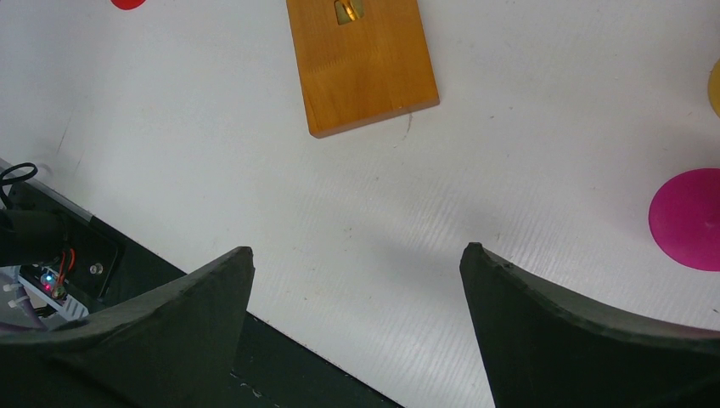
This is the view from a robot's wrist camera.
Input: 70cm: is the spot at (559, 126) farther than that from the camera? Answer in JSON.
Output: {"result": false}
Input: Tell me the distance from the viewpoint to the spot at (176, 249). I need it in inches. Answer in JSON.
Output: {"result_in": 15.7}
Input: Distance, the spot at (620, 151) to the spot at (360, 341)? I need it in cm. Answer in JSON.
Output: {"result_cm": 26.6}
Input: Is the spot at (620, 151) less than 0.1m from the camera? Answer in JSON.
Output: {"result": false}
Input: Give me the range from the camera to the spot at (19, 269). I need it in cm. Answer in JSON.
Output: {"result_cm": 45.1}
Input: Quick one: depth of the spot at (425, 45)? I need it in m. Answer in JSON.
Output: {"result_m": 0.313}
